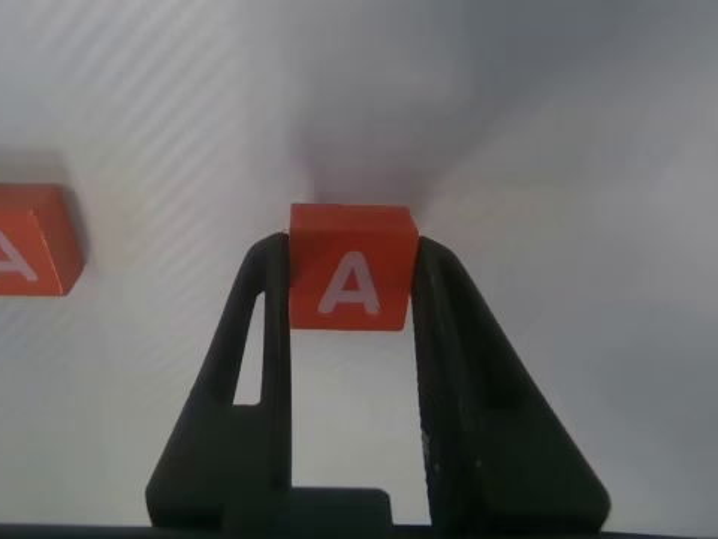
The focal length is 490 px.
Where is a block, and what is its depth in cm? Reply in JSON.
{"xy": [352, 240], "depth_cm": 11.4}
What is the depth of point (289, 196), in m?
0.137
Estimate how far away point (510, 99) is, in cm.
12.1
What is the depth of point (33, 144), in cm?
12.7
